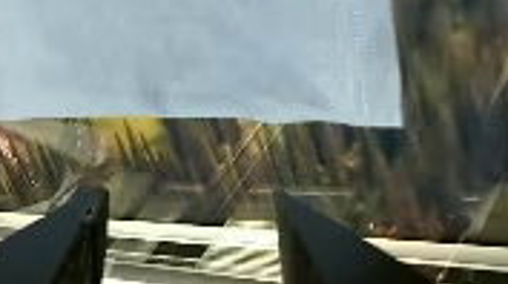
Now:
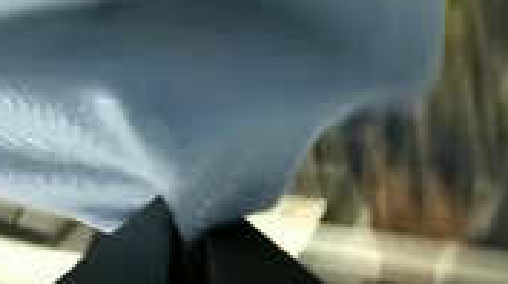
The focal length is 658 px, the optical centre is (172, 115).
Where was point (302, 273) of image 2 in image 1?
on the gripper
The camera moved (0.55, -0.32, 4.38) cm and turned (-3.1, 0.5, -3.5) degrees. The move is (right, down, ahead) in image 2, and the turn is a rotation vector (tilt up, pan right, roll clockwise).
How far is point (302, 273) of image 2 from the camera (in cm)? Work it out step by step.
Same point in image 1: it moves with the camera, so can't triangulate
Estimated depth ≈ 14.2 cm
